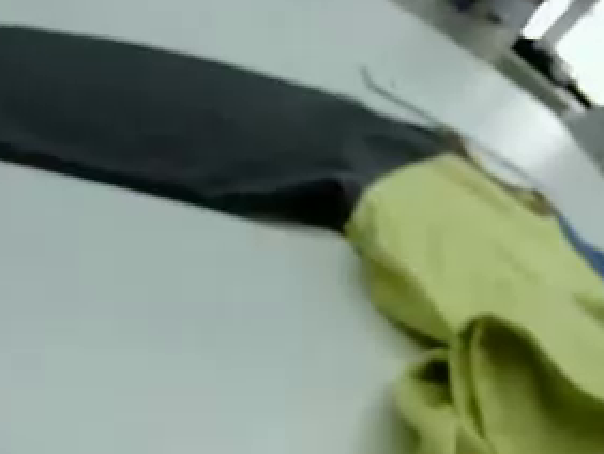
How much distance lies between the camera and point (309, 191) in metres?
0.216

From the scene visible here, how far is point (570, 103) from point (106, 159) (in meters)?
2.820

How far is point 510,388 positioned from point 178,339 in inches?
4.93

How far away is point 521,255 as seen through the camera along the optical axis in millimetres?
282

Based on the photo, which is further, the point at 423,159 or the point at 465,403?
the point at 423,159

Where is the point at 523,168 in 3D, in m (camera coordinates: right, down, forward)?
(0.254, -0.074, 0.484)

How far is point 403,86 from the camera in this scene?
1.461 ft

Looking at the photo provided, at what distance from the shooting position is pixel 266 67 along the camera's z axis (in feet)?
1.019

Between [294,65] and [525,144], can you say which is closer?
[294,65]

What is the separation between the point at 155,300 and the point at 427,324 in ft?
0.352

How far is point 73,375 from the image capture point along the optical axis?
11.0cm

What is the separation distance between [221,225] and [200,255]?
2.0 cm

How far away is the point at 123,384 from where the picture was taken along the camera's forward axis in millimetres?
116

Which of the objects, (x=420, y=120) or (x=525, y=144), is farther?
(x=525, y=144)

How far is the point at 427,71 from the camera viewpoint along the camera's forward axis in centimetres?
56.0

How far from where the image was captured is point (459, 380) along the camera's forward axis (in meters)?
0.152

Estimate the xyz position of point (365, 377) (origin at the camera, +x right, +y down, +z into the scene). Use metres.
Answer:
(0.021, 0.054, 0.158)
